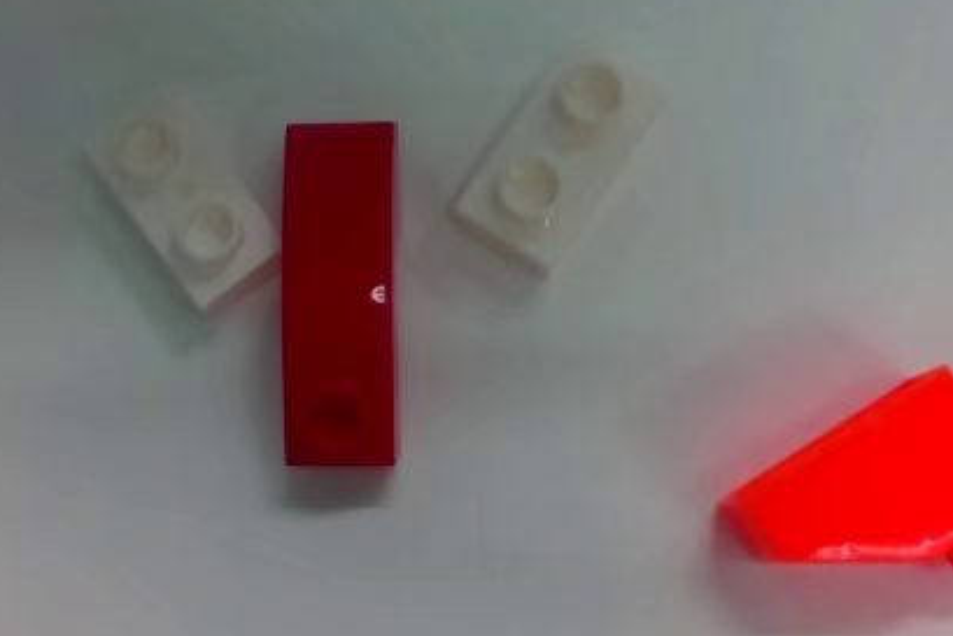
required jaw opening for the long red block at x=339, y=164: 1.5 cm
the long red block at x=339, y=164 length estimate: 4.7 cm
